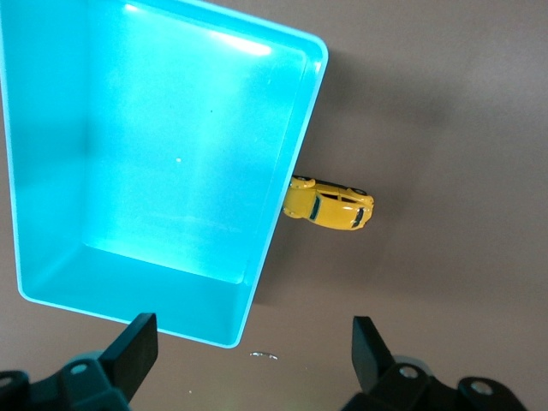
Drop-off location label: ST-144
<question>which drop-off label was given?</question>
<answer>ST-144</answer>
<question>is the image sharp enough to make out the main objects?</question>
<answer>Yes, reasonably sharp</answer>
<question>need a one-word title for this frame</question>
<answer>Workspace</answer>
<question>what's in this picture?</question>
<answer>A yellow toy car sits partly hidden beside an empty bright blue plastic bin on a plain brownish-grey surface, with two black gripper fingers at the bottom edge.</answer>
<question>Please compute the straight-line distance between the car located at 329,204 and the bin located at 193,154.</question>
<answer>164 millimetres</answer>
